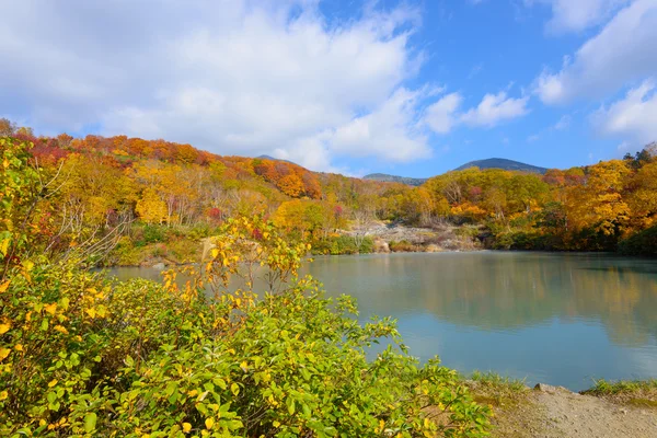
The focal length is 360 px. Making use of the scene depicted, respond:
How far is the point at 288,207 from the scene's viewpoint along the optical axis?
36.2 m

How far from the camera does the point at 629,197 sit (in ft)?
72.1

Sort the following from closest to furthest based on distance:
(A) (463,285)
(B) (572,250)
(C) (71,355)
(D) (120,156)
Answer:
(C) (71,355), (A) (463,285), (B) (572,250), (D) (120,156)

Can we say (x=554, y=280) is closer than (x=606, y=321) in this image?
No

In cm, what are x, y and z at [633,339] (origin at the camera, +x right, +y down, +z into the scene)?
(556, 220, 653)

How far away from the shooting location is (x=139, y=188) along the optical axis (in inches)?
1174

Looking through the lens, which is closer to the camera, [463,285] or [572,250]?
[463,285]

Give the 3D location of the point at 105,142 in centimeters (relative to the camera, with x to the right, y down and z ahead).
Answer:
(-3369, -1150, 5419)

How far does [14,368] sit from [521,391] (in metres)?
4.86

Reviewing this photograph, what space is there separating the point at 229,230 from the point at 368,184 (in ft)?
243

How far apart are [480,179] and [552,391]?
55.0 m

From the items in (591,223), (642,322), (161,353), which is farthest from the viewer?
(591,223)

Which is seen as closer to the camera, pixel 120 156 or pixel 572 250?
pixel 572 250

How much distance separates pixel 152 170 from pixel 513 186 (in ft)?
135

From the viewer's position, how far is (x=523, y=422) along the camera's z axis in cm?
364

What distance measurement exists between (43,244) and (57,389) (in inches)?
110

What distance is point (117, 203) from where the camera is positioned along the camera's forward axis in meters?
27.3

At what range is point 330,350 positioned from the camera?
2160 mm

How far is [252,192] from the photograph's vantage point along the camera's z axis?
38.1 metres

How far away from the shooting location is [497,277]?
50.0 feet

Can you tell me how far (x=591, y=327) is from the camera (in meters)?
7.39

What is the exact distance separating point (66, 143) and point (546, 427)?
57.7 meters

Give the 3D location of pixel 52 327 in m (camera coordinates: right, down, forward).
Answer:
(-1.41, 0.56, 1.83)
